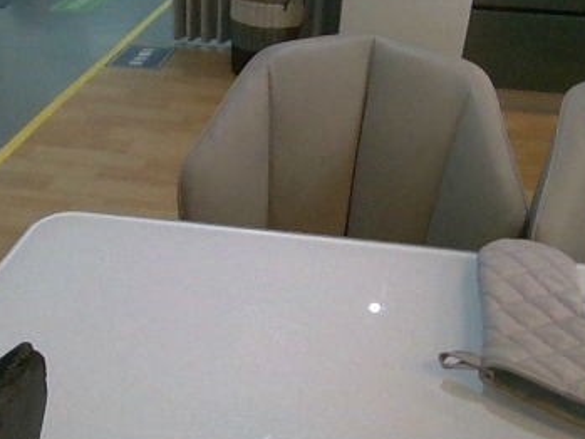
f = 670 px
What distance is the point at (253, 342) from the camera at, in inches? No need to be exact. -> 25in.
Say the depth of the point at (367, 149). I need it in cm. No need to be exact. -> 87cm.
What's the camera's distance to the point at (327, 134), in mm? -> 865mm.
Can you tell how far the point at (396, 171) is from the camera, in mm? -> 866mm.
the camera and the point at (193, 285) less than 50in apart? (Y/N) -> Y.
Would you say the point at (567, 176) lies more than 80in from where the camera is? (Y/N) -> N.
